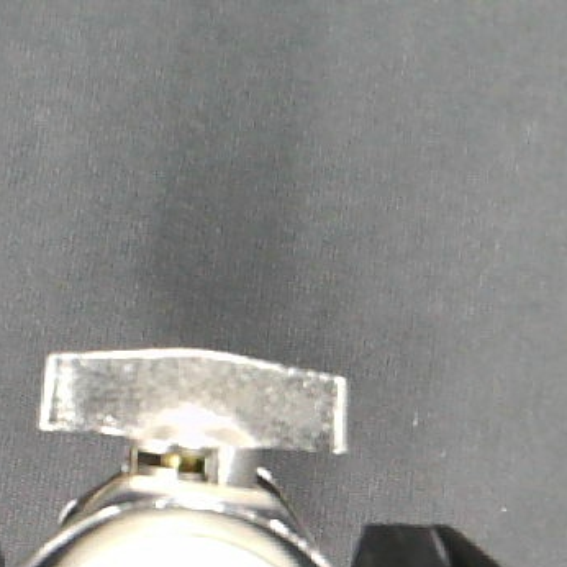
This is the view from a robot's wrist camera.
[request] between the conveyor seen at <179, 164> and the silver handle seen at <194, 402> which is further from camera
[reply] The conveyor.
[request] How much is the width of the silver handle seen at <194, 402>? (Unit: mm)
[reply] 14 mm.
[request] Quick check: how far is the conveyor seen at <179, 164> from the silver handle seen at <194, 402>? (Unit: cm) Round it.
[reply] 24 cm.
